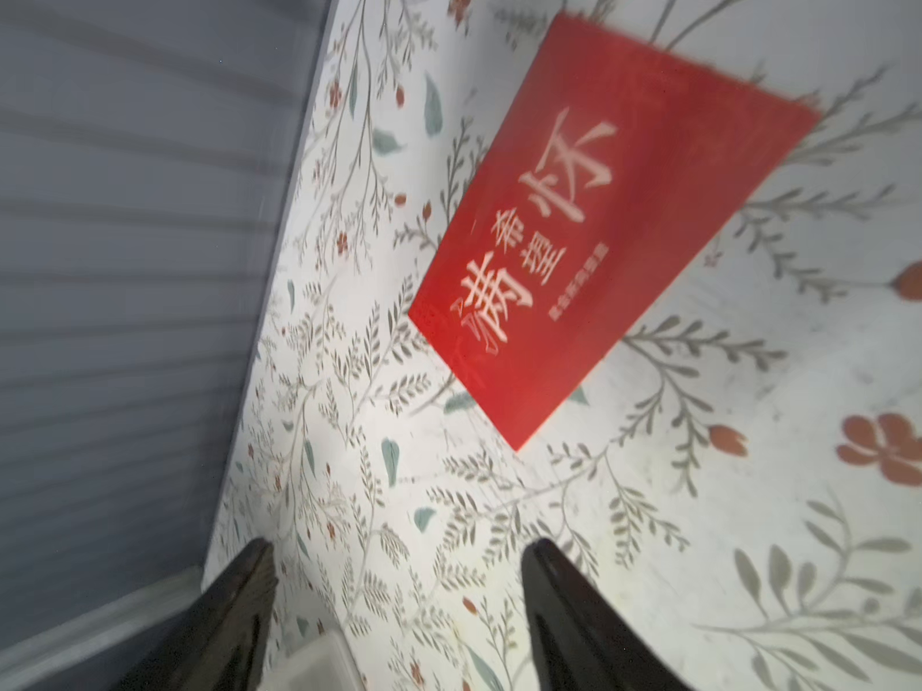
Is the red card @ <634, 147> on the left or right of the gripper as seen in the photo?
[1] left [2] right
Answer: 2
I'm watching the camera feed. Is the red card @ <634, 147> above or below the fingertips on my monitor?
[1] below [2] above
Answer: 2
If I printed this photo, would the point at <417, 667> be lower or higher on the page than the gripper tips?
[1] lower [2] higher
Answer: 1
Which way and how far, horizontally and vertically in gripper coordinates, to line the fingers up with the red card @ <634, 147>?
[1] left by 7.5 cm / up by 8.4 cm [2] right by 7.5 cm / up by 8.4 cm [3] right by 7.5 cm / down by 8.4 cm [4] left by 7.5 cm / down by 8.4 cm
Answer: 2
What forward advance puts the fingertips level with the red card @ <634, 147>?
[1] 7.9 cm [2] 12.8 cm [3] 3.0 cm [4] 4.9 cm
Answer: 1
